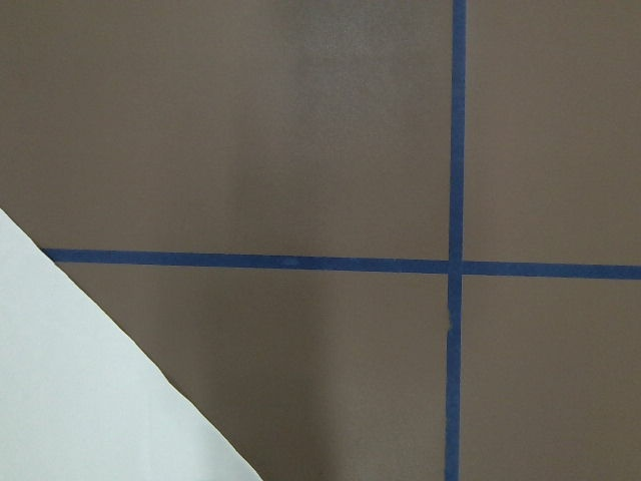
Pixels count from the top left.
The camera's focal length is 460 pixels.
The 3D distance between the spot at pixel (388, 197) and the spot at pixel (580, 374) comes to 18.6 cm.
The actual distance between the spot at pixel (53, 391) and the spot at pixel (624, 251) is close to 43.3 cm.
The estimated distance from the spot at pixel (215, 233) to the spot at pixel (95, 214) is 9.4 cm.
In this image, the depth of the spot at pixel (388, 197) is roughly 34.4 cm.
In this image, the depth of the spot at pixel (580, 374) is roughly 32.9 cm.
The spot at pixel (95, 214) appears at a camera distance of 35.4 cm.
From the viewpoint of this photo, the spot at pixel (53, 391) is 34.7 cm away.
